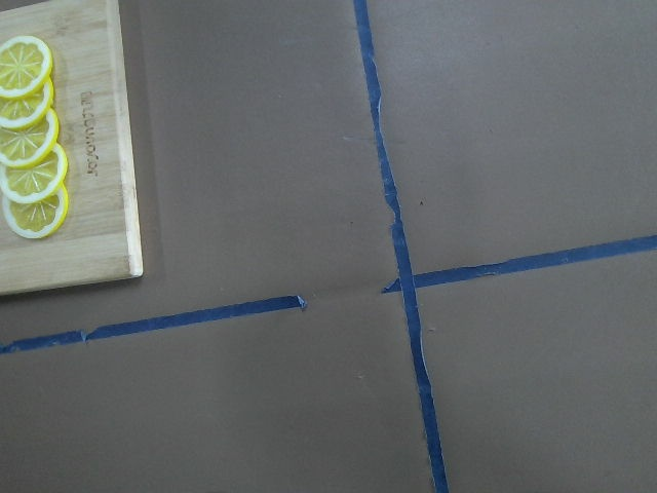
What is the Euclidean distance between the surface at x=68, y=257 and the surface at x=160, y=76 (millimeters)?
About 168 millimeters.
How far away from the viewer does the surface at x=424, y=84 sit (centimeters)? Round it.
Looks like 37 centimeters.
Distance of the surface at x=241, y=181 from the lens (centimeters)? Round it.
It's about 38 centimeters away.
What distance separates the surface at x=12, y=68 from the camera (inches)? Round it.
I'd estimate 15 inches.
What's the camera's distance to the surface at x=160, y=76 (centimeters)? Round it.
40 centimeters from the camera.
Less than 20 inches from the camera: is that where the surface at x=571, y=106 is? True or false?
true
